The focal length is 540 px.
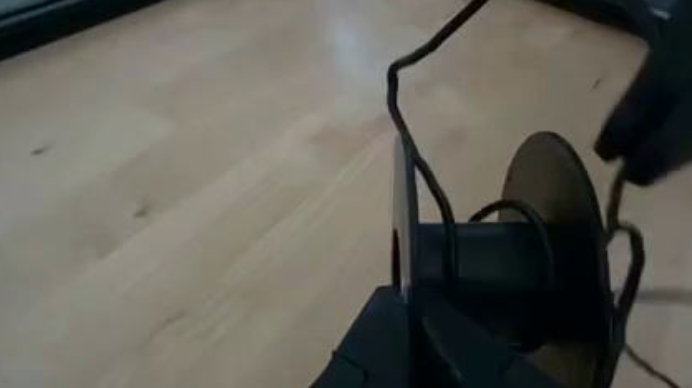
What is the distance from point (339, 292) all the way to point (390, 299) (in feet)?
0.445

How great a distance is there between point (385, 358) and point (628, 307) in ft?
0.672

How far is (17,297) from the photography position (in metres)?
0.214

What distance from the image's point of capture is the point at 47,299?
0.214 meters

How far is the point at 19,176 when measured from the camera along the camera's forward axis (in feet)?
0.866

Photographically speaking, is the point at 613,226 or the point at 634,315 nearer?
the point at 634,315

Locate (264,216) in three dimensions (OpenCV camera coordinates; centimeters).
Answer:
(-3.9, 1.1, 26.0)

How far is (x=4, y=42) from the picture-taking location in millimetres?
335

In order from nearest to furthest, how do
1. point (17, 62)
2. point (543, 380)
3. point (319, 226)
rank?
point (543, 380), point (319, 226), point (17, 62)

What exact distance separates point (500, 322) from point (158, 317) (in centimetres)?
14.3

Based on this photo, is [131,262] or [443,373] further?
[131,262]

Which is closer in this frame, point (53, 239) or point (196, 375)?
point (196, 375)

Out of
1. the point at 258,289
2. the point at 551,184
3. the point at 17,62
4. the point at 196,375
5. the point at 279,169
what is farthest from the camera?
the point at 17,62

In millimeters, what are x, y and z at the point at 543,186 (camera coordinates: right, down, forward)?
(51, -2, 138)

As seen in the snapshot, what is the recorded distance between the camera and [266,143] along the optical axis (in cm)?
30.2

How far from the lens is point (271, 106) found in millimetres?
329

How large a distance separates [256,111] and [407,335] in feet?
0.851

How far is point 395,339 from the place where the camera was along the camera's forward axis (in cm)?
8.0

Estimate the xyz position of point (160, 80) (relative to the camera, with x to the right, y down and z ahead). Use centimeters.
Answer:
(-11.4, -6.9, 33.8)

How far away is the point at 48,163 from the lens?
0.895ft

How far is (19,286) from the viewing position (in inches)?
8.58

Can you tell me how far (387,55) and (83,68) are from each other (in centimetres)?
20.0

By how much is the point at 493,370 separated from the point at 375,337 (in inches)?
0.75
